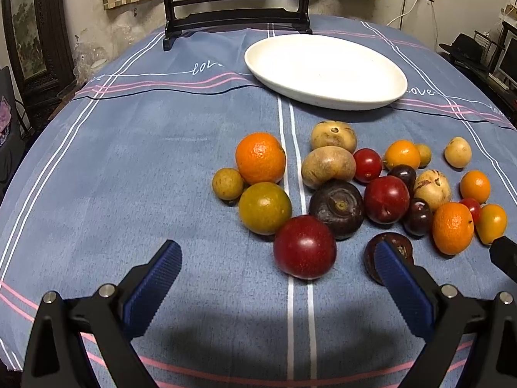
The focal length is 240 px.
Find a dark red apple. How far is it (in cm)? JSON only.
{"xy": [304, 244], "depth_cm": 13.3}
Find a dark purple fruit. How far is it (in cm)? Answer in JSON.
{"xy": [419, 216], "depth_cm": 16.1}
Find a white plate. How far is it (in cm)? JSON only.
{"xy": [319, 70], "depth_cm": 35.8}
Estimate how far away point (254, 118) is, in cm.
26.8
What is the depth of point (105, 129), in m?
0.249
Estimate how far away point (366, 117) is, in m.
0.284
